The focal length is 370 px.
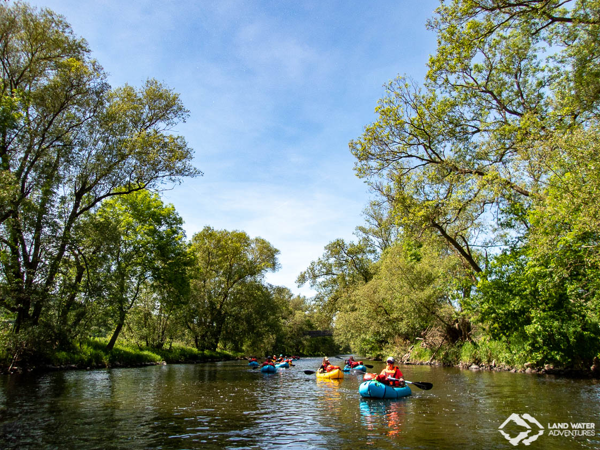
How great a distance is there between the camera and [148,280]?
32.5 meters

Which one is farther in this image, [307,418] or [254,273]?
[254,273]

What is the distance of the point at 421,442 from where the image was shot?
23.3 ft

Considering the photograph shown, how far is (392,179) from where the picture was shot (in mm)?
22069

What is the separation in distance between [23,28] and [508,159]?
2567 centimetres

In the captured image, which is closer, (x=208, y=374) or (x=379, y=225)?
(x=208, y=374)

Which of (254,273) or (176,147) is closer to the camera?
(176,147)

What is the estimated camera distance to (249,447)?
687cm

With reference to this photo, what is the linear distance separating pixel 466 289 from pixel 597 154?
13.1 m

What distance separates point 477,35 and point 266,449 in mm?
17107

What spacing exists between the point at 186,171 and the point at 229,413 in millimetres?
17041

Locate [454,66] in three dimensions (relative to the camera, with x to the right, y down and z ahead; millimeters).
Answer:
(7838, -8062, 19152)

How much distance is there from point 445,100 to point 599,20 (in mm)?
7397

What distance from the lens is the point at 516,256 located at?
20.5m

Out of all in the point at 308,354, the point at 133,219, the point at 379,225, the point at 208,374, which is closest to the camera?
the point at 208,374

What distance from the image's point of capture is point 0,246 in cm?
1819

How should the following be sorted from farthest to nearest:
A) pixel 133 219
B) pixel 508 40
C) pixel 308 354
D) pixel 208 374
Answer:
pixel 308 354
pixel 133 219
pixel 208 374
pixel 508 40

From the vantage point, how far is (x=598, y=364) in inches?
668

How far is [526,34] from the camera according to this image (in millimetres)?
16437

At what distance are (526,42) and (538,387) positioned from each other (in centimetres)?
1543

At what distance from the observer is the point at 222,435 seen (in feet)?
25.5

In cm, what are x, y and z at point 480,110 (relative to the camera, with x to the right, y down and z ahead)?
(982, -623, 2045)

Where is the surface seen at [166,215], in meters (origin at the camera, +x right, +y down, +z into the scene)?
(-12.08, -0.81, 33.90)
